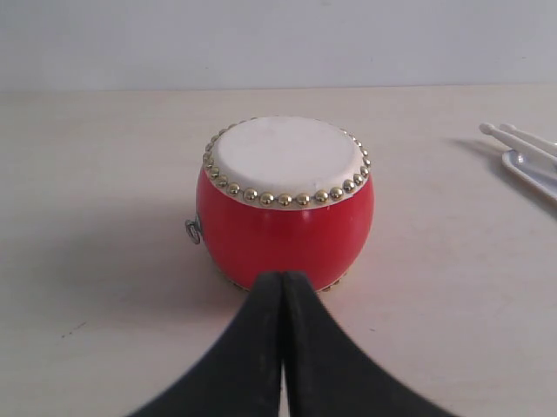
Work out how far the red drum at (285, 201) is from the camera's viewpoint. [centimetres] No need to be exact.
27 cm

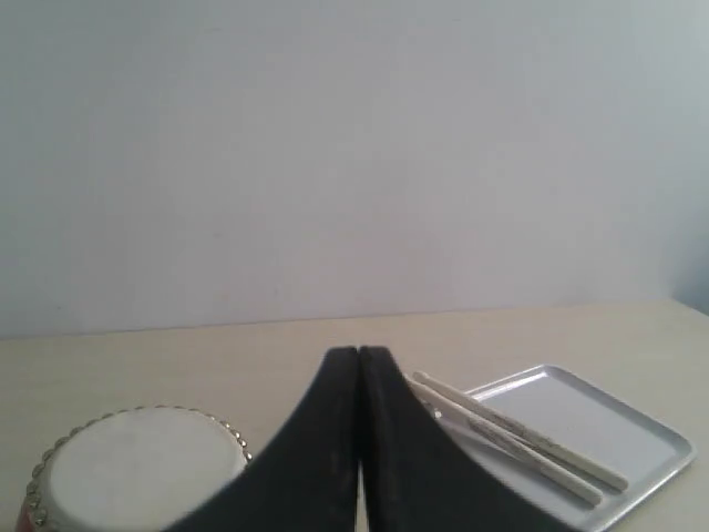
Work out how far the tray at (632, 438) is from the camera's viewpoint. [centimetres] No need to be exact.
60 cm

